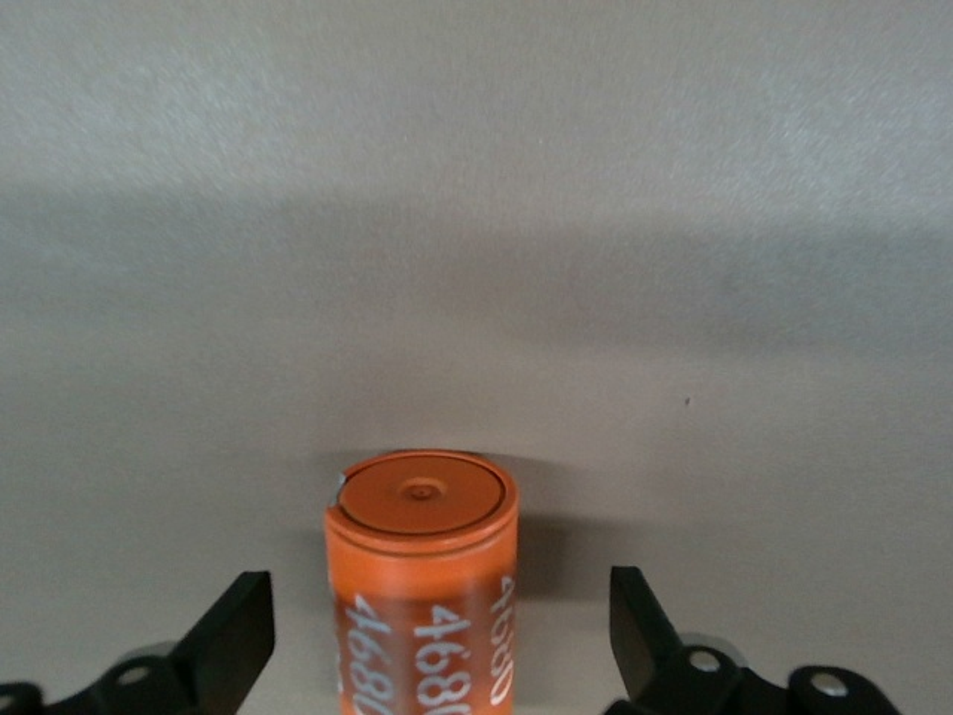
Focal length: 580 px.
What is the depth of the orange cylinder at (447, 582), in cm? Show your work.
Physical size ~ 4.2 cm
Edge pixels: (329, 582), (514, 582)
Apparent size = 514 - 329 = 185 px
Depth = focal length * physical size / apparent size = 580 * 4.2 / 185 = 13.2 cm
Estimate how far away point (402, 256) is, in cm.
14.3
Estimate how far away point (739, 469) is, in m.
0.156
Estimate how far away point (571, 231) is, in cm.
14.0
